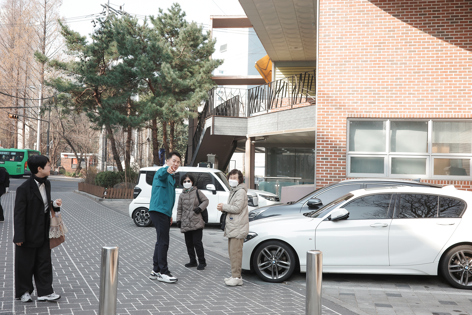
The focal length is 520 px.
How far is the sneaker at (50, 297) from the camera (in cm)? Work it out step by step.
Edges: (37, 298), (60, 296)
Real size across the line of sight ≈ 27.8 cm
Apparent size = √((60 - 37)² + (298 - 296)²) = 23 px
Distance from the camera = focal length · real size / apparent size = 520 · 27.8 / 23 = 628.5 cm
